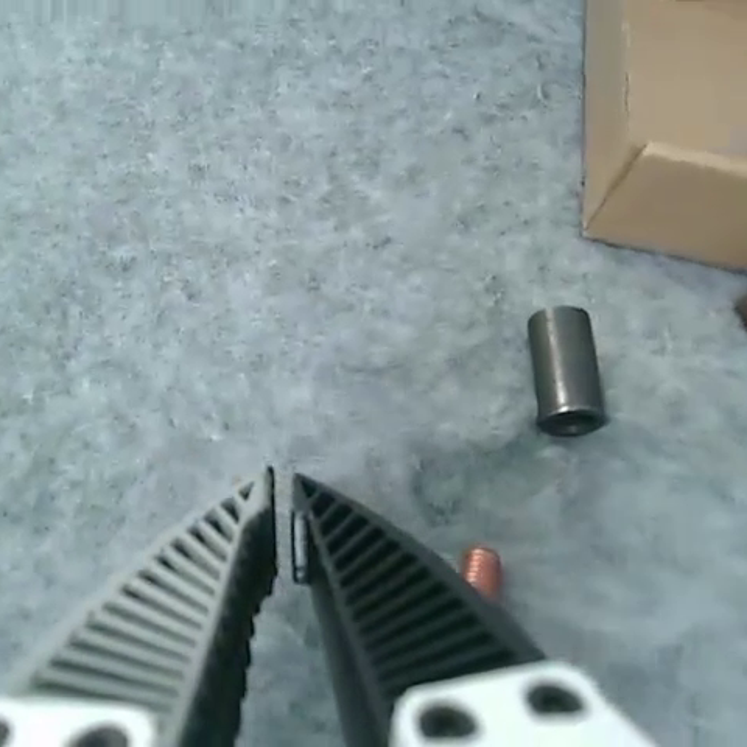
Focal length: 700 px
Operator: will need to grip the sleeve, how wide is it
Answer in cm. Number only.
Robot: 1.5
Operator: Can you tell how far the sleeve is from the camera? Answer in cm. Number only.
Robot: 17.4
Operator: What is the longest dimension of the sleeve? Answer in cm. Number only.
Robot: 3.4
